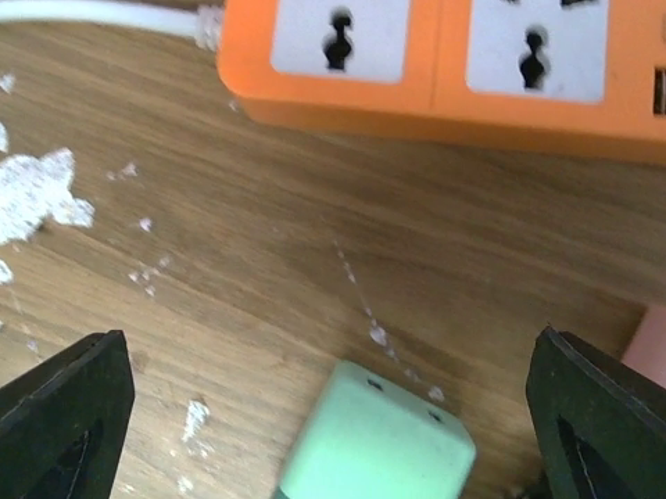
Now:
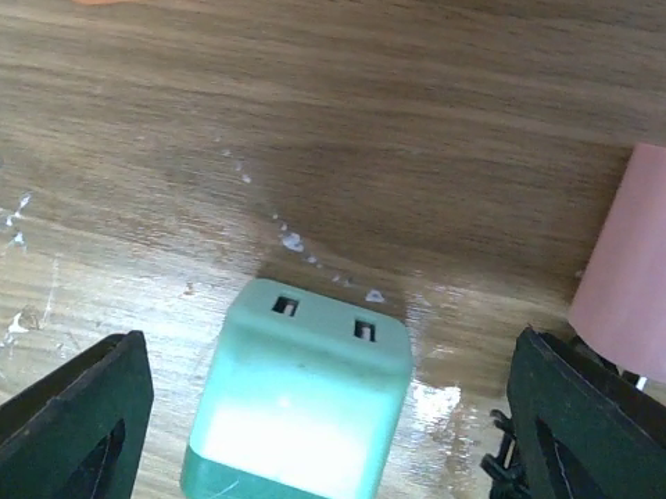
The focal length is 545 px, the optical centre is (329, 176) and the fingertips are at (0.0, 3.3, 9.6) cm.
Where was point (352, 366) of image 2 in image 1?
[431, 439]
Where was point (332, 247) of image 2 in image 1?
[408, 345]
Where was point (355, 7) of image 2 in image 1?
[459, 166]
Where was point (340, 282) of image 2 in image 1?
[410, 375]
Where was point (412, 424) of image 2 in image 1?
out of view
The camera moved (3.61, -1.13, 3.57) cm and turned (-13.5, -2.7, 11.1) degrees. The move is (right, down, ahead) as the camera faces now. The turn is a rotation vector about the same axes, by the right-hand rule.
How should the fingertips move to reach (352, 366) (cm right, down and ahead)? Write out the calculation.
In image 1: (431, 439)
Lens distortion: small
With the camera's turn undone = (431, 439) rotated by (13.5, 2.7, -11.1) degrees = (483, 273)
Shift in x = 483 - 352 = 131 px
Pixels from centre = 483 - 329 = 154 px
Depth = (focal length · move right - pixels from centre · move ahead) / shift = (545 · 3.61 - 154 · 3.57) / 131 = (1967.45 - 549.78) / 131 = 1417.67 / 131 = 10.8 cm
Right of the camera = (x - centre x) · depth / focal length = (352 - 329) · 10.8 / 545 = 0.5 cm
Down from the camera = (y - centre y) · depth / focal length = (366 - 176) · 10.8 / 545 = 3.8 cm
From the fingertips = (right, down, depth) - fingertips = (0.5, 3.8, 10.8) - (0.0, 3.3, 9.6) = (0.5, 0.5, 1.2) cm
Between the fingers? maybe
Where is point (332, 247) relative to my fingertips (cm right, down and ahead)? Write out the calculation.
In image 1: (408, 345)
Lens distortion: small
With the camera's turn undone = (408, 345) rotated by (13.5, 2.7, -11.1) degrees = (449, 193)
Shift in x = 449 - 332 = 117 px
Pixels from centre = 449 - 329 = 120 px
Depth = (focal length · move right - pixels from centre · move ahead) / shift = (545 · 3.61 - 120 · 3.57) / 117 = (1967.45 - 428.4) / 117 = 1539.05 / 117 = 13.2 cm
Right of the camera = (x - centre x) · depth / focal length = (332 - 329) · 13.2 / 545 = 0.1 cm
Down from the camera = (y - centre y) · depth / focal length = (247 - 176) · 13.2 / 545 = 1.7 cm
From the fingertips = (right, down, depth) - fingertips = (0.1, 1.7, 13.2) - (0.0, 3.3, 9.6) = (0.1, -1.6, 3.6) cm
Between the fingers? no
